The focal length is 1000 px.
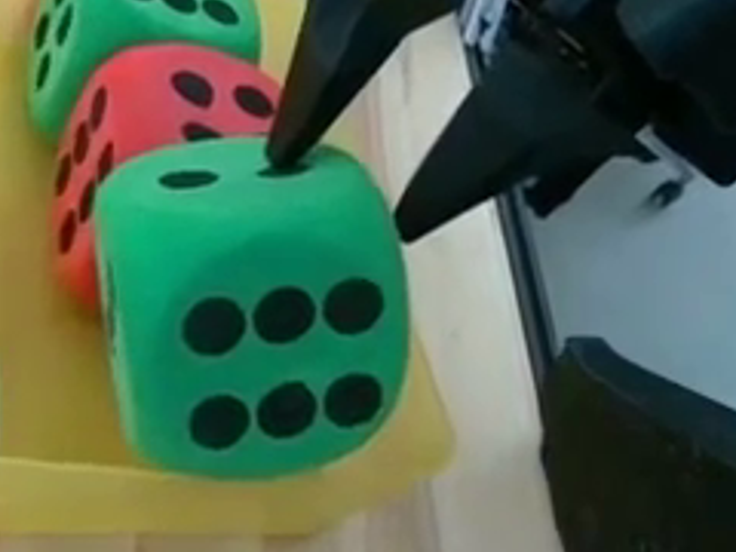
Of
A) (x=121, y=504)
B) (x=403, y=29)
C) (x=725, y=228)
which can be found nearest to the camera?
(x=403, y=29)

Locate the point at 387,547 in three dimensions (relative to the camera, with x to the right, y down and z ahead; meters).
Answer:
(0.005, 0.101, 0.389)

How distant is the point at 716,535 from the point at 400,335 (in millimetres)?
209

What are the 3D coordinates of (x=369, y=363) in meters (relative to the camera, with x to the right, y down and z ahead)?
(-0.001, 0.024, 0.289)

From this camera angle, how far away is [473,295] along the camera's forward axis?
510 mm

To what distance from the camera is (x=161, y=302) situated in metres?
0.26

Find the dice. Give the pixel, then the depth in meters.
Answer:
(249, 305), 0.268 meters

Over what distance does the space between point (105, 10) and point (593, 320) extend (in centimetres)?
186.5

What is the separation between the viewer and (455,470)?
17.01 inches

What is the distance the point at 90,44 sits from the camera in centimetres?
37.1

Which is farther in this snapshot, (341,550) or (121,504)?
(341,550)

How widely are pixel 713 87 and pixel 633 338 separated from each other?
6.547 feet

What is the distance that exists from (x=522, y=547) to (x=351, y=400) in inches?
6.59

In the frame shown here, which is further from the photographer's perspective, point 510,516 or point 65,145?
point 510,516

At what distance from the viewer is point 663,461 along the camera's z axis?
8.8 cm

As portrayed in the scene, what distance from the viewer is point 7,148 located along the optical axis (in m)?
0.40

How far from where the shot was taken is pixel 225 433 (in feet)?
0.92

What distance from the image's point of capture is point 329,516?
14.64 inches
